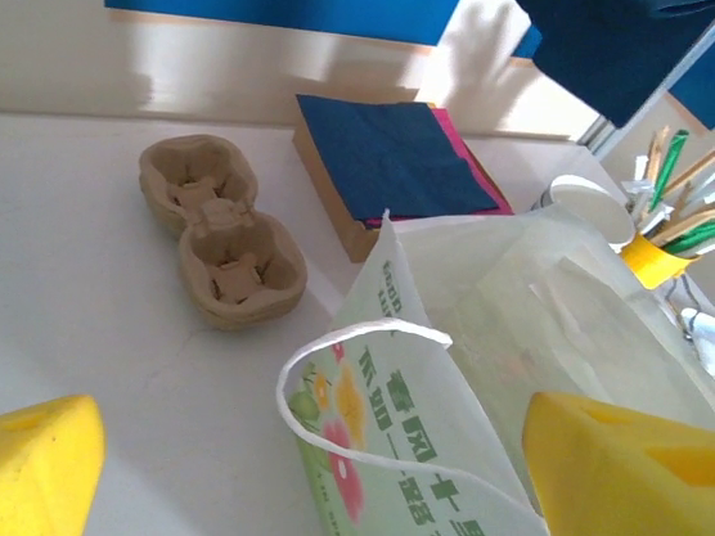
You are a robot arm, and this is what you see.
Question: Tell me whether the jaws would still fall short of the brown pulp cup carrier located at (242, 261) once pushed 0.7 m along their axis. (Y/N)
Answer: N

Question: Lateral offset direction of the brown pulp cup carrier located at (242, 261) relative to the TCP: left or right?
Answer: left

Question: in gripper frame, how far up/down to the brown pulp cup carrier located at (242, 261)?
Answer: down 0.167 m

